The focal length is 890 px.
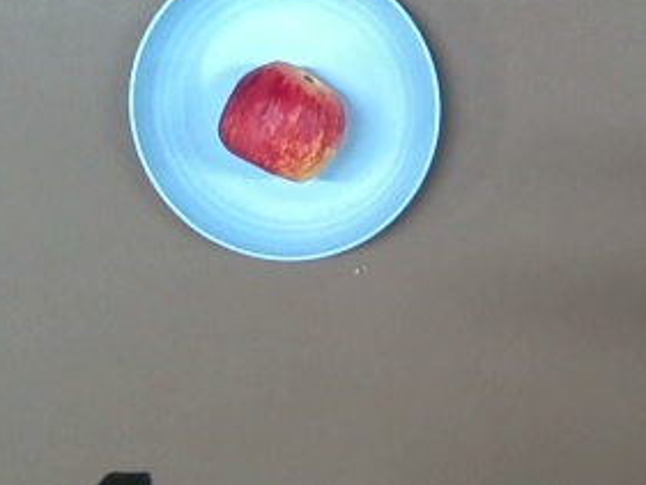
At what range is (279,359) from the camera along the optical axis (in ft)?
2.117

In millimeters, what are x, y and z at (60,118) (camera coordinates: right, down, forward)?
(-172, -84, 627)

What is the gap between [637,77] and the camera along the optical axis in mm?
565

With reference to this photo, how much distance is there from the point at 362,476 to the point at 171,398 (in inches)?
5.78

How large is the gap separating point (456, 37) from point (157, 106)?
0.200m

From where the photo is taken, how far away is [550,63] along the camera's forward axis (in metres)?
0.572

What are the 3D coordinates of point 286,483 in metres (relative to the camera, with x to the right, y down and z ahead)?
(-0.024, 0.174, 0.666)

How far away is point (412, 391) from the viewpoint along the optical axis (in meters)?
0.637

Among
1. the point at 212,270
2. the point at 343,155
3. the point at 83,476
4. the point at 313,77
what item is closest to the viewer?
the point at 313,77

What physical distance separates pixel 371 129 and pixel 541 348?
19.4 cm

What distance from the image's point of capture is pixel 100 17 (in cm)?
60.8

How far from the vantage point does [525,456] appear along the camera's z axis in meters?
0.637

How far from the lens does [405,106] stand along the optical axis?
58.1cm

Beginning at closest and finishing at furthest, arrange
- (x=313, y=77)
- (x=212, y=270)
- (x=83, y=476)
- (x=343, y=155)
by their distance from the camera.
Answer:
(x=313, y=77), (x=343, y=155), (x=212, y=270), (x=83, y=476)

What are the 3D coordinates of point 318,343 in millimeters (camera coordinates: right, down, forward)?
(-1, 70, 639)

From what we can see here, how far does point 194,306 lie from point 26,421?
0.150m

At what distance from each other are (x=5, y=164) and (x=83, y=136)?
0.057m

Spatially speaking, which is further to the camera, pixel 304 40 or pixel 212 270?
pixel 212 270

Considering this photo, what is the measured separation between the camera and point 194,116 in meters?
0.607

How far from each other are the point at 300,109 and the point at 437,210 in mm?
129

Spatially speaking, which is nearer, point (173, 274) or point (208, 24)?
point (208, 24)

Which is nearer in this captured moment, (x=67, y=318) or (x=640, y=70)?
(x=640, y=70)

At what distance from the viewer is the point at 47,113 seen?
62.8cm
